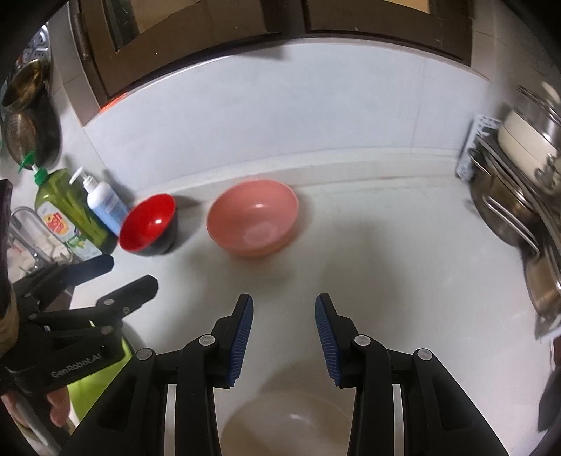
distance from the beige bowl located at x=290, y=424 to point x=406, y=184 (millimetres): 426
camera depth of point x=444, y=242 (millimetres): 277
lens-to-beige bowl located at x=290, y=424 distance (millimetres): 174
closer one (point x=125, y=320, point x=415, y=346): point x=415, y=346
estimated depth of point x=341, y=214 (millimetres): 334
